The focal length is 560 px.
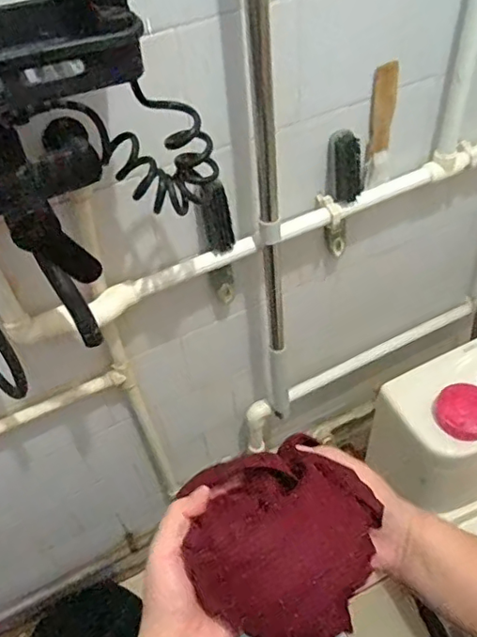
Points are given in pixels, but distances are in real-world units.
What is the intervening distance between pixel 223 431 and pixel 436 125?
0.678 m

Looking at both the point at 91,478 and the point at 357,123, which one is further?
the point at 91,478

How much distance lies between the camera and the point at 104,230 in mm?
698

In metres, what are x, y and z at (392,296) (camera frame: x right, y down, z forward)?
(0.326, -0.046, 1.189)

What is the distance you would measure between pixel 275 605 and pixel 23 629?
1172 millimetres

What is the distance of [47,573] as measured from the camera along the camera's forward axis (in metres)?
1.164

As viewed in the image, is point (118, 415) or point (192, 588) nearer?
point (192, 588)

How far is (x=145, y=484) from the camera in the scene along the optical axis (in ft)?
3.766

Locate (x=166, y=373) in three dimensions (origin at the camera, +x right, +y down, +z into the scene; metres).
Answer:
(-0.122, 0.094, 0.950)

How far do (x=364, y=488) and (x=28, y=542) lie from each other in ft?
2.980

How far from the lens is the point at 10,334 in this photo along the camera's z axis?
707mm

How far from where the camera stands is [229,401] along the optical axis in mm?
1092

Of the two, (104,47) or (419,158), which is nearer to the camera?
(104,47)

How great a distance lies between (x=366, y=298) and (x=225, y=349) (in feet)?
1.165

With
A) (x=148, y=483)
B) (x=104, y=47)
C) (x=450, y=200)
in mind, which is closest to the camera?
(x=104, y=47)

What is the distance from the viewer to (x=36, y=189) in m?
0.509

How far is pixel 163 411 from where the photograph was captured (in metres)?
1.014

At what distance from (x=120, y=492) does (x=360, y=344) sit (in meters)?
0.598

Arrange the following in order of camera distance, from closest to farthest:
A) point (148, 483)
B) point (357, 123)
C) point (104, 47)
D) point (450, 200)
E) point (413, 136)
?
point (104, 47) < point (357, 123) < point (413, 136) < point (450, 200) < point (148, 483)

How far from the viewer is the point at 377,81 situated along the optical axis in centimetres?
74.5

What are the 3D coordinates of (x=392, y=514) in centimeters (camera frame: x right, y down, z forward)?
(12.2, 15.5, 43.7)

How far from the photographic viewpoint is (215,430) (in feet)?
3.704

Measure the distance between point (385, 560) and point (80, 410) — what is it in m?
0.614
